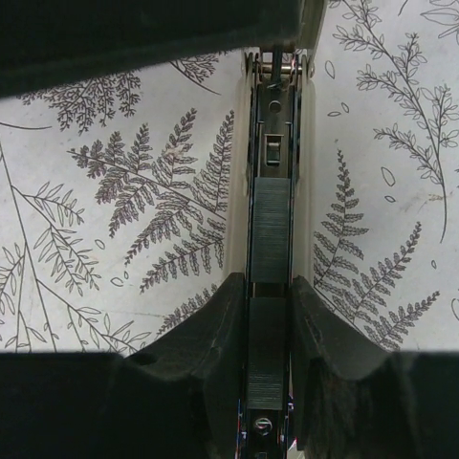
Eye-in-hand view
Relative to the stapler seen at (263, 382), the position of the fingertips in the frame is higher.
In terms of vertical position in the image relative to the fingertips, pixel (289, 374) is further down.
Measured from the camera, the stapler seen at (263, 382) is 12.4 centimetres away.
